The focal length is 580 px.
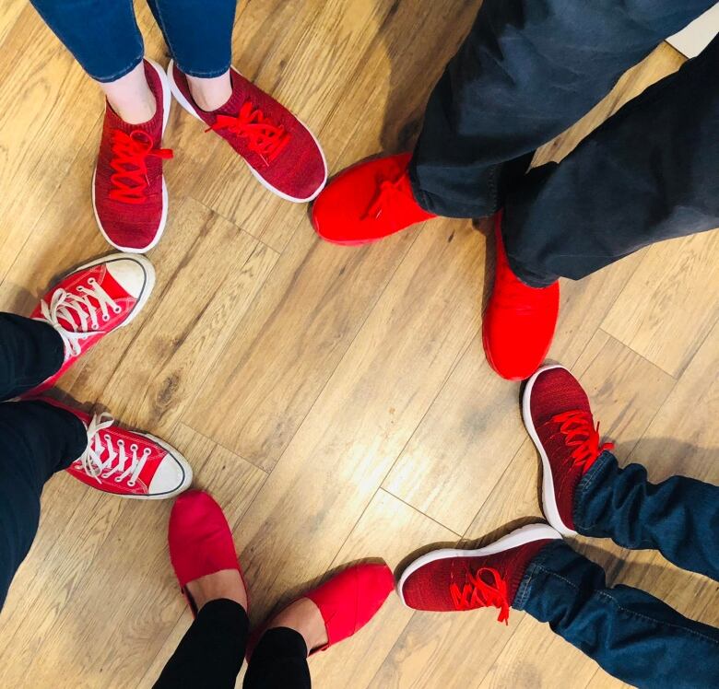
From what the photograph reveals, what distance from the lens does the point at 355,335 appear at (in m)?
1.02

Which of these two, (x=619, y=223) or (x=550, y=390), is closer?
(x=619, y=223)

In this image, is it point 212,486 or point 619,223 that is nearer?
point 619,223

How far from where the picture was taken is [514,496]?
1.06 m

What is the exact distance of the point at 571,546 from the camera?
1.06 metres

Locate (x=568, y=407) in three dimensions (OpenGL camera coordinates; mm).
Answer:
(366, -111, -1024)

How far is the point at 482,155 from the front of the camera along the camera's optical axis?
0.72m

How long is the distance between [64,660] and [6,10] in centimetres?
109

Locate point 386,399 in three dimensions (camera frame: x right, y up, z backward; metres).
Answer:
(0.05, -0.10, -1.03)

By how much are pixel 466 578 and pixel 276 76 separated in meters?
0.92

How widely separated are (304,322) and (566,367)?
1.57ft

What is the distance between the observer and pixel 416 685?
1036 millimetres

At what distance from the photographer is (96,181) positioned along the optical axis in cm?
95

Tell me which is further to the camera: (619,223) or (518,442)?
(518,442)

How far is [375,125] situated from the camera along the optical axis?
1.02 meters

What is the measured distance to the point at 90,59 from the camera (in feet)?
2.11

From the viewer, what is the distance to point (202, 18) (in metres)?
0.64

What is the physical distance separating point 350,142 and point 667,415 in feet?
2.46

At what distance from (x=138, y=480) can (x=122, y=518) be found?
8cm

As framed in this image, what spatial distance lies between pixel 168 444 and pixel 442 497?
0.49m

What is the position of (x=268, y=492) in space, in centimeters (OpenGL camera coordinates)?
(-16, -26, -102)
